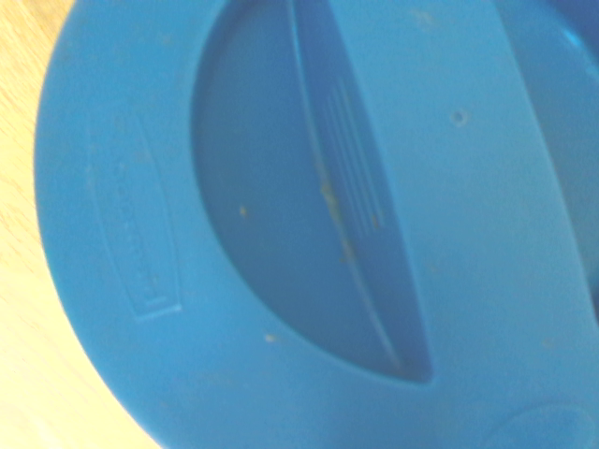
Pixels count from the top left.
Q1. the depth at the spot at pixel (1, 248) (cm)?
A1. About 32.2 cm from the camera.

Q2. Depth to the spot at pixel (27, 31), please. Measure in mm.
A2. It's roughly 263 mm from the lens.

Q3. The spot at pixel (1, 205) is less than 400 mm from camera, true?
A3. Yep

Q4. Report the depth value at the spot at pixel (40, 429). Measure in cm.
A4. Somewhere near 41.5 cm.

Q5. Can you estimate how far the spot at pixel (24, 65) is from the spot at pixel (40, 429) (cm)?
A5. Somewhere around 27.4 cm.

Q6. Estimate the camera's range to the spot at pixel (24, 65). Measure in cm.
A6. About 27.1 cm from the camera.

